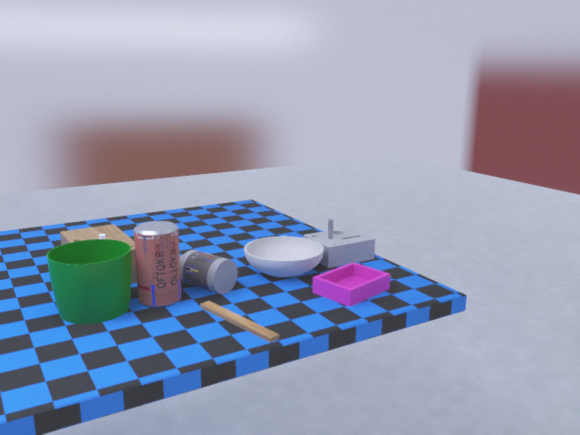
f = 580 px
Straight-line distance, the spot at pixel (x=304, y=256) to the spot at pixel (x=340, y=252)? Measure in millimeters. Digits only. 66
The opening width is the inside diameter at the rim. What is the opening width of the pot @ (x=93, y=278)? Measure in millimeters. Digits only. 114
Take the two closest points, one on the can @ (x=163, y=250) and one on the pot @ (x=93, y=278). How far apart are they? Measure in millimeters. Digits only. 6
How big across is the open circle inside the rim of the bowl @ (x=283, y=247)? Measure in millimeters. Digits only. 136
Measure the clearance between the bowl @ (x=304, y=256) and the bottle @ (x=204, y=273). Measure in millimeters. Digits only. 41
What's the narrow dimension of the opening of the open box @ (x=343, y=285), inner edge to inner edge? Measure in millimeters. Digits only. 66
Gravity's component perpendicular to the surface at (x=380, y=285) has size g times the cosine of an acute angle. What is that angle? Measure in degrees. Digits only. 90
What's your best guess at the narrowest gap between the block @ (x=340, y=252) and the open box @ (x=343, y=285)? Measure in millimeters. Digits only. 57
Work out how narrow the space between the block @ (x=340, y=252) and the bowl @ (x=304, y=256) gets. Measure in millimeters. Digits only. 8
